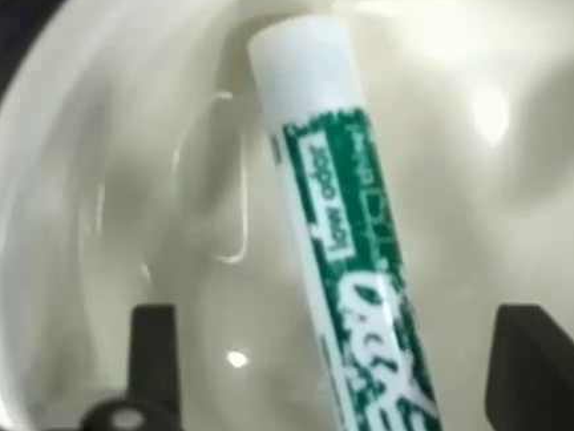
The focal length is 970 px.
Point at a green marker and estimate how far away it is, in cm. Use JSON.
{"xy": [303, 49], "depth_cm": 16.3}
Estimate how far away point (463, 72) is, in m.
0.181
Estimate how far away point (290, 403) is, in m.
0.199
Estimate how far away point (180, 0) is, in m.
0.148
